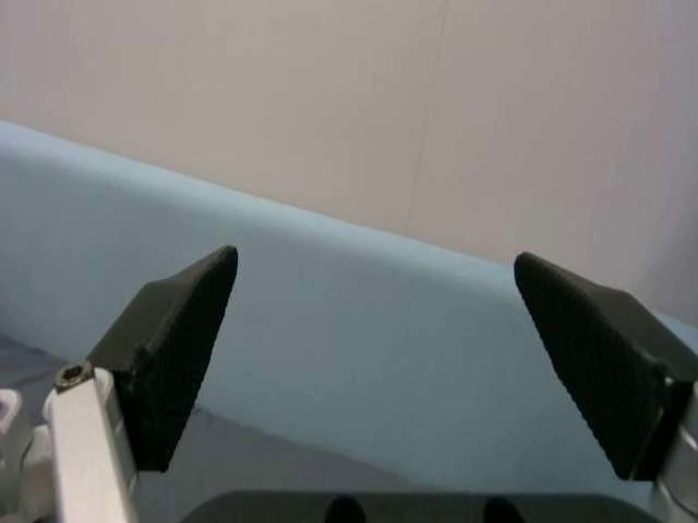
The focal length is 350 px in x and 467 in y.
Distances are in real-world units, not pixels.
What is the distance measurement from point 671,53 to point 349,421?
2.866ft

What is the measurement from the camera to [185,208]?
2.502ft

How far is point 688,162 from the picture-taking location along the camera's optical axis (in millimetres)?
743

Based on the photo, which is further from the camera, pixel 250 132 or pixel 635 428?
pixel 250 132

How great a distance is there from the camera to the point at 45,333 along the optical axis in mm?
832

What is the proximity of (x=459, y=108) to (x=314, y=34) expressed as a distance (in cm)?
34.6

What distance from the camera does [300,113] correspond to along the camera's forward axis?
0.82 metres

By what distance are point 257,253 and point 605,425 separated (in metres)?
0.71

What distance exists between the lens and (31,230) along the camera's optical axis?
0.81m

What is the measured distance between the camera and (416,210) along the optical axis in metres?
0.83

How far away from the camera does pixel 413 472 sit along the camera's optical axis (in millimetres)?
767

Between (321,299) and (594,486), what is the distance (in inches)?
25.18

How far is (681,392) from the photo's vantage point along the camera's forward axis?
7.4cm

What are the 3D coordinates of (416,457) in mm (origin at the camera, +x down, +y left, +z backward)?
(313, -155, -765)

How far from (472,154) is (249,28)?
551 millimetres

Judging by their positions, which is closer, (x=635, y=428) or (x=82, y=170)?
(x=635, y=428)

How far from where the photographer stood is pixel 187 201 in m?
0.77

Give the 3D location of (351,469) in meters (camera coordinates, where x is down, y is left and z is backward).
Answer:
(0.316, -0.014, -0.729)

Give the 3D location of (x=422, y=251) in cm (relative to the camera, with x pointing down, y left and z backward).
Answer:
(-2.2, -16.7, -76.3)

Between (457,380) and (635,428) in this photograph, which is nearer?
(635,428)

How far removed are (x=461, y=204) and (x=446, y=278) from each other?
0.17m
